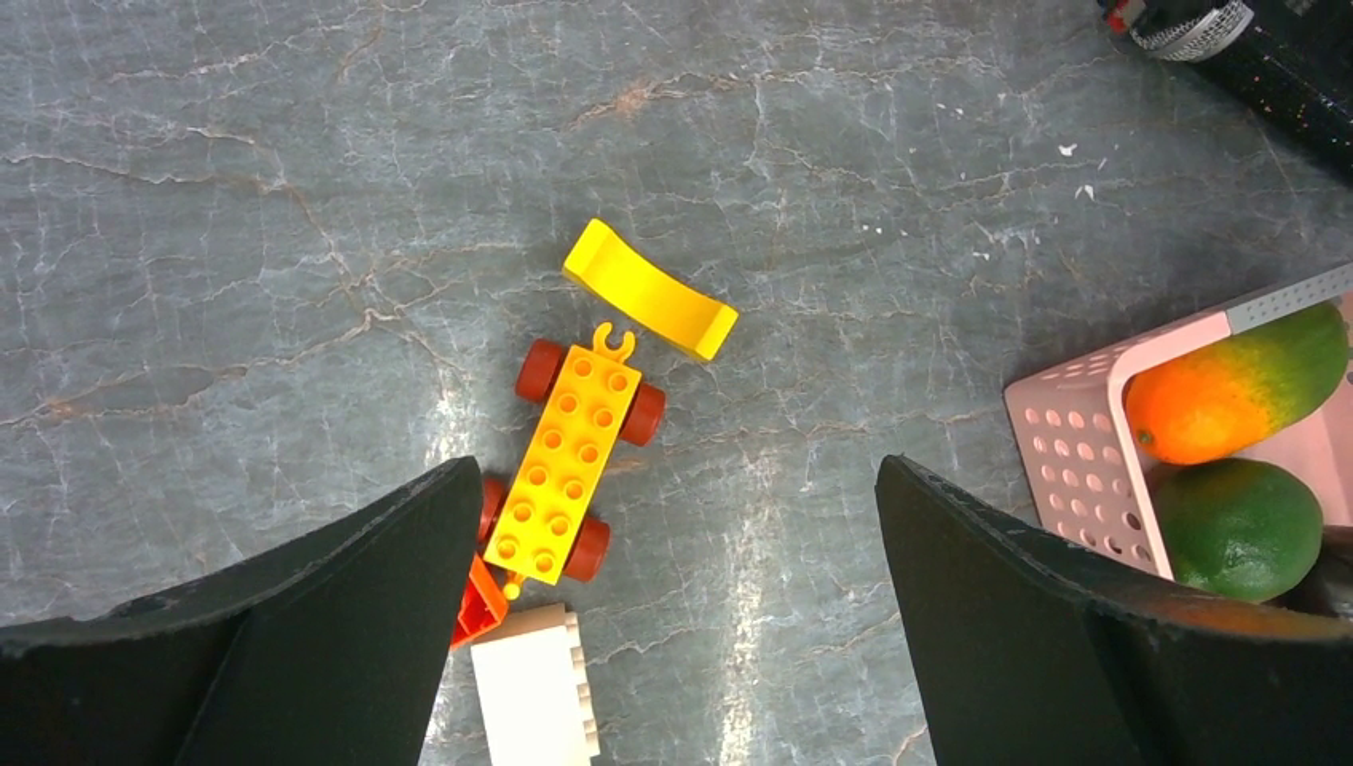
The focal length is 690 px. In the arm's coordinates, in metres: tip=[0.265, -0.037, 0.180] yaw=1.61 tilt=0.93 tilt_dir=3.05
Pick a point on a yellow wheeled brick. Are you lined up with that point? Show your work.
Yellow wheeled brick: at (576, 449)
Spot straight below the gripper: (619, 441)
Offset right in the image ≈ -0.018 m
Offset up in the image ≈ -0.002 m
Image right, in the arm's axes = (cos(yaw), sin(yaw)) = (cos(1.61), sin(1.61)) = (-0.039, 0.999)
Image up, in the arm's axes = (-sin(yaw), cos(yaw)) = (-0.999, -0.039)
Move = offset right × image right + offset up × image up = -0.018 × (-0.039, 0.999) + (-0.002) × (-0.999, -0.039) = (0.003, -0.018) m
Target = tip + move = (0.265, -0.037) + (0.003, -0.018) = (0.268, -0.055) m
Length of the move = √(0.003² + (-0.018)²) = 0.018 m
Lined up (within 0.02 m)? 0.018 < 0.02, so yes
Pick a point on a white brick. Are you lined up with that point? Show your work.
White brick: at (533, 694)
Spot straight below the gripper: (619, 441)
Offset right in the image ≈ -0.035 m
Offset up in the image ≈ -0.102 m
Image right, in the arm's axes = (cos(yaw), sin(yaw)) = (cos(1.61), sin(1.61)) = (-0.039, 0.999)
Image up, in the arm's axes = (-sin(yaw), cos(yaw)) = (-0.999, -0.039)
Move = offset right × image right + offset up × image up = -0.035 × (-0.039, 0.999) + (-0.102) × (-0.999, -0.039) = (0.103, -0.031) m
Target = tip + move = (0.265, -0.037) + (0.103, -0.031) = (0.368, -0.068) m
Length of the move = √(0.103² + (-0.031)²) = 0.108 m
Lined up (within 0.02 m)? 0.108 ≥ 0.02, so no
